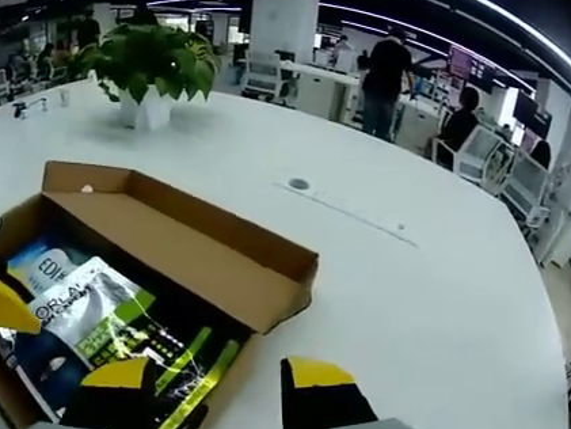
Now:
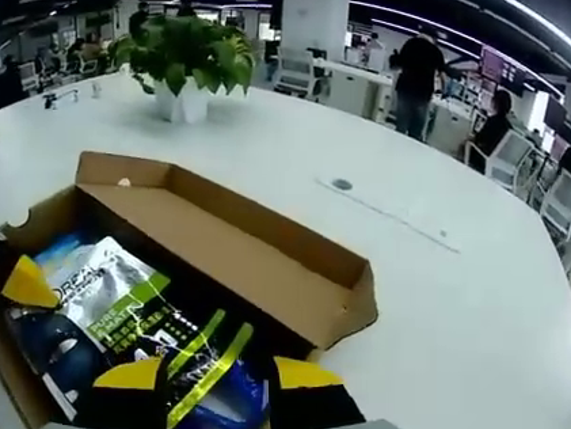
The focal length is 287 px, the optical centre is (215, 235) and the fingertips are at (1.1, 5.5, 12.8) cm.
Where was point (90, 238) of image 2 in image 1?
[56, 242]
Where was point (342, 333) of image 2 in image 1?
[280, 318]
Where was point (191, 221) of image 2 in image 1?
[148, 224]
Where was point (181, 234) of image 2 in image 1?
[139, 236]
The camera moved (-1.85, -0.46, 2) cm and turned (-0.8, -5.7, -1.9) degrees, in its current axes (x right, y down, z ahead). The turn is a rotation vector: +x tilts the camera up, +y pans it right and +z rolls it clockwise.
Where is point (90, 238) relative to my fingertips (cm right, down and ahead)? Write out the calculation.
Match in image 1: (56, 242)
Lens distortion: too large to triangulate
Depth ≈ 30.1 cm
Right of the camera ≈ -14.1 cm
Down from the camera ≈ 0.3 cm
Offset = (right, down, depth) - fingertips = (-14.1, 0.3, 30.1) - (1.1, 5.5, 12.8) = (-15.2, -5.2, 17.3) cm
Would the fingertips close on that exact spot? no
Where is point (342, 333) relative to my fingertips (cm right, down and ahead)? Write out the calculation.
Match in image 1: (280, 318)
Lens distortion: too large to triangulate
Depth ≈ 16.3 cm
Right of the camera ≈ 8.1 cm
Down from the camera ≈ 6.2 cm
Offset = (right, down, depth) - fingertips = (8.1, 6.2, 16.3) - (1.1, 5.5, 12.8) = (7.0, 0.7, 3.5) cm
Would the fingertips close on that exact spot? no
